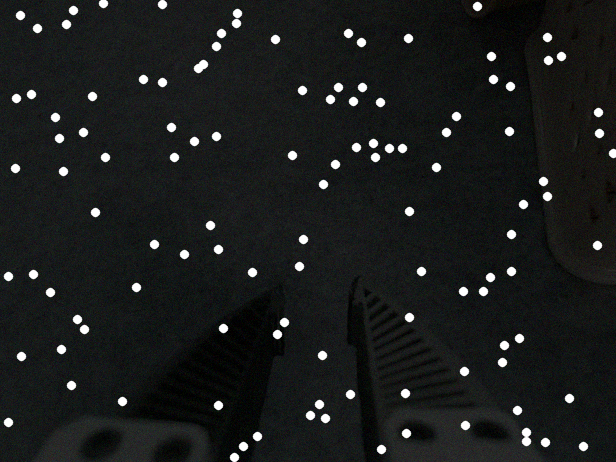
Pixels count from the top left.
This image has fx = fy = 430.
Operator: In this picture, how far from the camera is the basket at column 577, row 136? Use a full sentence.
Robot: Measured from the camera, the basket at column 577, row 136 is 157mm away.
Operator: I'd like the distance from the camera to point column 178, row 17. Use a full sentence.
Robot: The range from the camera to point column 178, row 17 is 292mm.
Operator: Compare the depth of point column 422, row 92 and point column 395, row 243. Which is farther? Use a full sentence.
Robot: Between point column 422, row 92 and point column 395, row 243, the one lying at greater depth is point column 422, row 92.
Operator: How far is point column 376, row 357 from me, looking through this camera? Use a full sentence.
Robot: The camera depth at point column 376, row 357 is 89mm.
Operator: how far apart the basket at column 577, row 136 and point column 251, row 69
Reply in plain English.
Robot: Straight-line distance, the basket at column 577, row 136 to point column 251, row 69: 173mm.
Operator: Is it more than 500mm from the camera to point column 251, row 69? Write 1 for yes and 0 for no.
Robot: 0
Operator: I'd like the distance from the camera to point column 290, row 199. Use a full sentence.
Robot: The camera is separated from point column 290, row 199 by 208mm.
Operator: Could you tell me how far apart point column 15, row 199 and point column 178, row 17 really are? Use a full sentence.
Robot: The Euclidean distance from point column 15, row 199 to point column 178, row 17 measures 155mm.
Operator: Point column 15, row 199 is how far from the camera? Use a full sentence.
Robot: The camera is separated from point column 15, row 199 by 244mm.
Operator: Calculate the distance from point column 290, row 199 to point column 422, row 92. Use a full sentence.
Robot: Measured point to point, point column 290, row 199 and point column 422, row 92 are 88mm apart.
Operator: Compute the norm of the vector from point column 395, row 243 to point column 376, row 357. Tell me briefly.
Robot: Straight-line distance, point column 395, row 243 to point column 376, row 357: 102mm.
